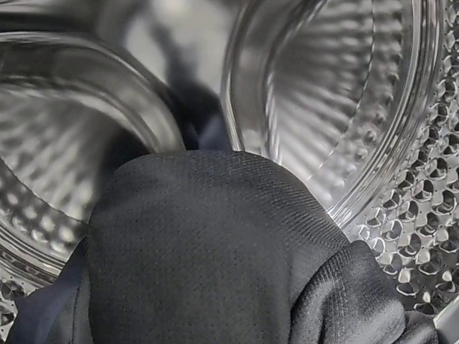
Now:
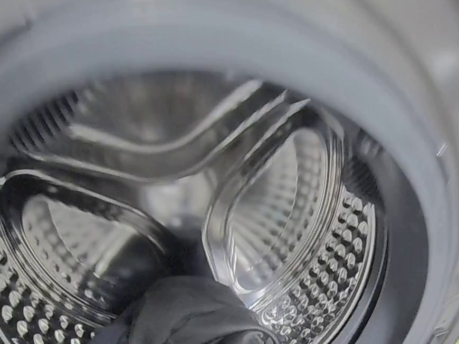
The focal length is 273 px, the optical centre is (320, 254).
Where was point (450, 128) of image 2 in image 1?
out of view
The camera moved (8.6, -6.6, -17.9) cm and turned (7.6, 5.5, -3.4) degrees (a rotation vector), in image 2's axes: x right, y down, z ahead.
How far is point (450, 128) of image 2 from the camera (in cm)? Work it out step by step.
Same point in image 1: out of view, so can't triangulate
Estimated depth: about 12.7 cm
